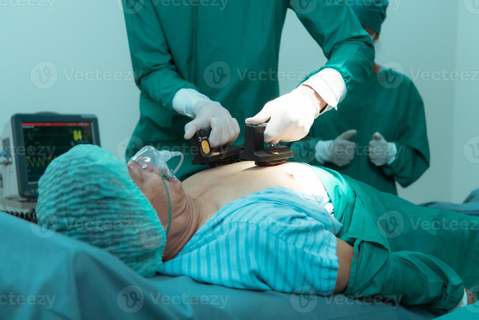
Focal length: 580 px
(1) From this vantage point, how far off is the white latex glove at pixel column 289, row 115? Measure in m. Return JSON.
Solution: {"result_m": 1.282}
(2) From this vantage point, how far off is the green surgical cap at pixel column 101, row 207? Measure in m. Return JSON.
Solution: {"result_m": 1.025}
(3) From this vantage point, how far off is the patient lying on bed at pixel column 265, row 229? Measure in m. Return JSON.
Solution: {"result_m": 1.071}
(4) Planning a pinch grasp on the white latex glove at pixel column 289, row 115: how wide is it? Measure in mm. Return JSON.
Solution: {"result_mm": 104}
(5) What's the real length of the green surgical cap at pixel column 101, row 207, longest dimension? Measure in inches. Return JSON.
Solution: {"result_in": 10.5}
